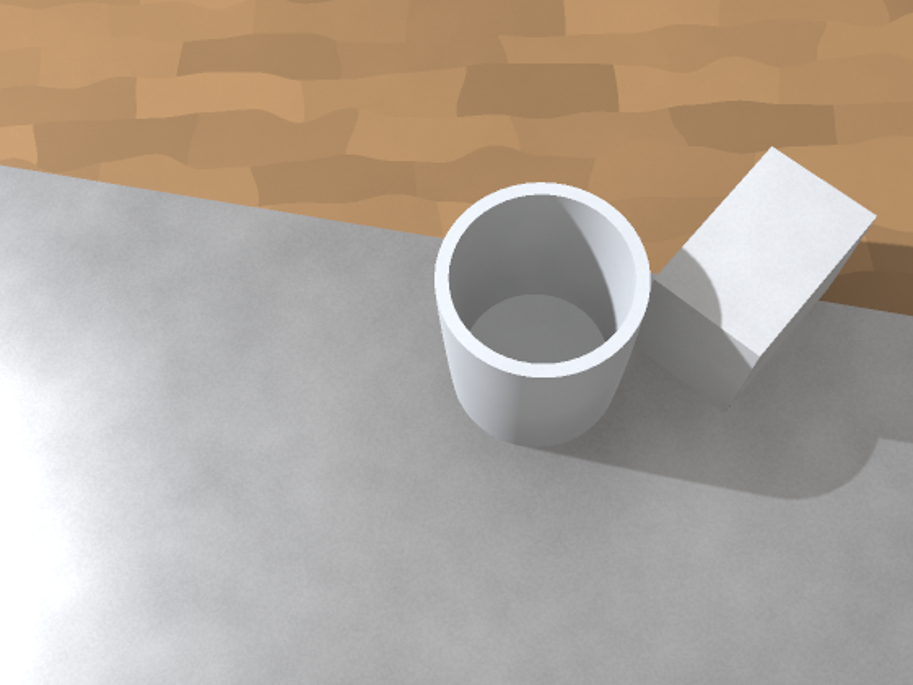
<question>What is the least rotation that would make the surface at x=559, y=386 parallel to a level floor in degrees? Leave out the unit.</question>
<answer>90</answer>
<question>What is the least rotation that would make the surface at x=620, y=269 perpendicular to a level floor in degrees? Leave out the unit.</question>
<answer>1</answer>
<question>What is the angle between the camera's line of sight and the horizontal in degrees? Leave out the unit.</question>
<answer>68</answer>
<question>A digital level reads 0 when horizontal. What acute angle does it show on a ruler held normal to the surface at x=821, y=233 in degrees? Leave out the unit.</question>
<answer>90</answer>
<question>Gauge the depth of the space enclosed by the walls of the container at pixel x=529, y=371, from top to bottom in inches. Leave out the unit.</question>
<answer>2</answer>
